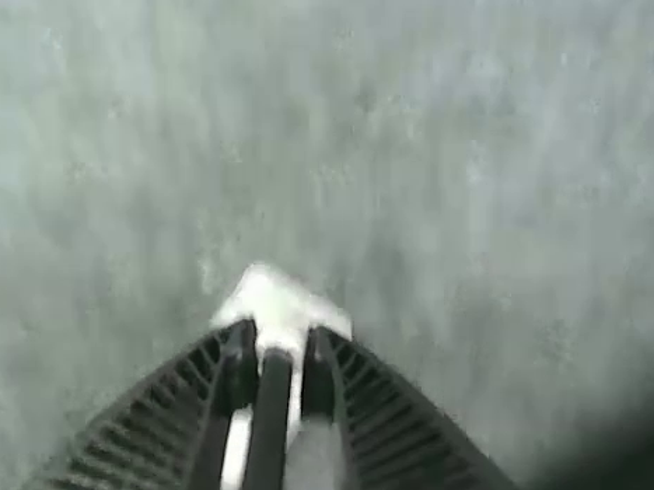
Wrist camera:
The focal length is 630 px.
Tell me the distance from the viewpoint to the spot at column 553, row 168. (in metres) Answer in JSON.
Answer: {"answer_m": 0.170}
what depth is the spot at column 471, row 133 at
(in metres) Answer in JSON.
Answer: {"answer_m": 0.173}
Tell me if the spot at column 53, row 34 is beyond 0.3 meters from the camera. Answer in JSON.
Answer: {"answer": false}
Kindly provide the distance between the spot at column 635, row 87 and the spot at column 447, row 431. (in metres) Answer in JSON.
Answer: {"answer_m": 0.122}
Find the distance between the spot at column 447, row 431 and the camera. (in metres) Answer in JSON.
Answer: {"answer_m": 0.097}
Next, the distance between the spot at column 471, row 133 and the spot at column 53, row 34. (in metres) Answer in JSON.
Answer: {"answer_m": 0.125}
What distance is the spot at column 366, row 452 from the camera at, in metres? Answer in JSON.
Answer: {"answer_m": 0.094}
